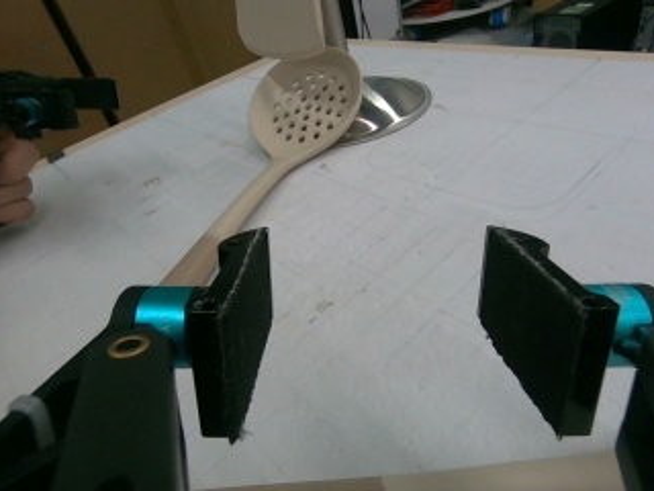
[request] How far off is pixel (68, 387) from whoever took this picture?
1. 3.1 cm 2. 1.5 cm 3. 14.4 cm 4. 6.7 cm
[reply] 4. 6.7 cm
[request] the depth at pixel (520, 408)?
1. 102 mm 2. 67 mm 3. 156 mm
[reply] 3. 156 mm
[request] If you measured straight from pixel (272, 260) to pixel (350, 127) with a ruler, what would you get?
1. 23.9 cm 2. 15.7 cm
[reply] 2. 15.7 cm
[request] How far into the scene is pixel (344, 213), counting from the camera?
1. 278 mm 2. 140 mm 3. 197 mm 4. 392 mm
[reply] 1. 278 mm
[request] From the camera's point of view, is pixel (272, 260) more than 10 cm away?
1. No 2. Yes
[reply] 2. Yes
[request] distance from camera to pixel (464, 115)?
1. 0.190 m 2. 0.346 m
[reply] 2. 0.346 m
